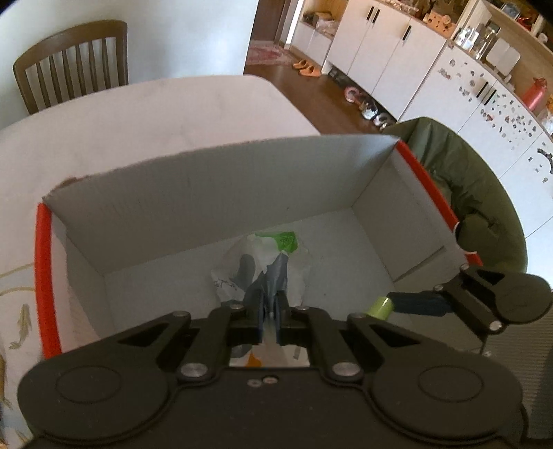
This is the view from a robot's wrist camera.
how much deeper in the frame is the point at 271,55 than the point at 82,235 76.7in
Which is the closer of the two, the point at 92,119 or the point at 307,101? The point at 92,119
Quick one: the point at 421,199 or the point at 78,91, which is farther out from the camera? The point at 78,91
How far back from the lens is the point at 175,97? 12.7in
